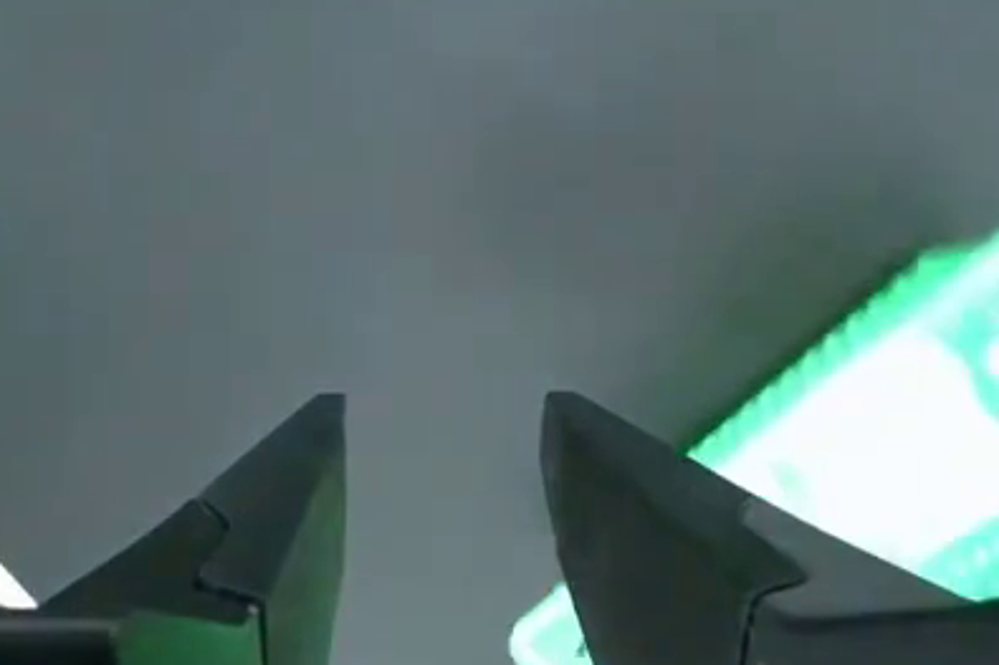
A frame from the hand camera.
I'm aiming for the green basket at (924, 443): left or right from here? right
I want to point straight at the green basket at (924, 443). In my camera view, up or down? down
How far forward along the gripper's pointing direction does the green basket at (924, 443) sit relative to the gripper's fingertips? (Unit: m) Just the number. 0.094
